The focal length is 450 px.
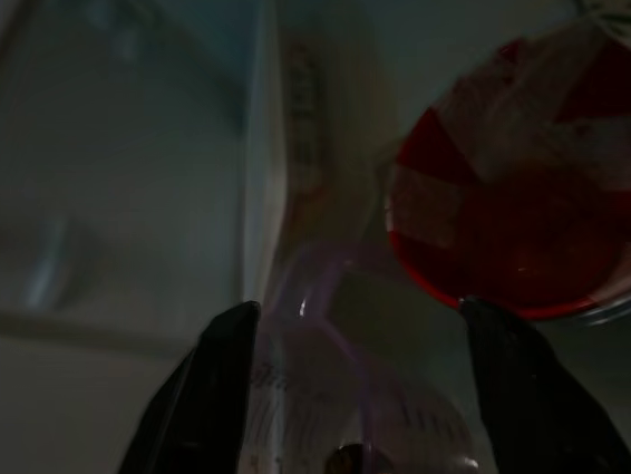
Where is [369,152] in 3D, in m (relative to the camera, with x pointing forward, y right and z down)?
(0.241, 0.029, -0.046)

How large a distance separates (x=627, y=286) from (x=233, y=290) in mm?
217

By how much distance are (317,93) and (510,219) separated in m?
0.12

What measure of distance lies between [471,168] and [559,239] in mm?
57

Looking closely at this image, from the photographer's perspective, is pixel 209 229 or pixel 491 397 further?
pixel 209 229

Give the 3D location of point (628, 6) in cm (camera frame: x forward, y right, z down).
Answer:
(17.2, 12.2, -9.0)

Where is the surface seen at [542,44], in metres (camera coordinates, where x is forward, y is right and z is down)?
(0.192, 0.098, -0.084)

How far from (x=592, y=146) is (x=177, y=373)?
208 mm

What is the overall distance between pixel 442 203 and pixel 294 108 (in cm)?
9.0

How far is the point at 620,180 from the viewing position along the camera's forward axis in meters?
0.20

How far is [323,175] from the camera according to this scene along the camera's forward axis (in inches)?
8.28

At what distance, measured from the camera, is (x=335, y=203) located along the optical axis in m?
0.21

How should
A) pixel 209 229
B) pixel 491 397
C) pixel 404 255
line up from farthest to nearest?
pixel 209 229
pixel 404 255
pixel 491 397

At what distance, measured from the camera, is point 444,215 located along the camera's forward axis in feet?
0.72

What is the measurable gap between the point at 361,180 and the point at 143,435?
171 millimetres

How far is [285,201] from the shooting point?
0.655 ft

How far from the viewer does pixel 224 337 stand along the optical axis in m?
0.09

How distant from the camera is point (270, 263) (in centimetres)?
21.4

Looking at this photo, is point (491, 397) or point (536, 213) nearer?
point (491, 397)

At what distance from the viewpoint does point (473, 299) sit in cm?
10.4

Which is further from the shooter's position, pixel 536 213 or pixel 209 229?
pixel 209 229

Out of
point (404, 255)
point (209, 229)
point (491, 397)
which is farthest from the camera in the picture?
point (209, 229)

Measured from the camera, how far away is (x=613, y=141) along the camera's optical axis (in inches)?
7.83
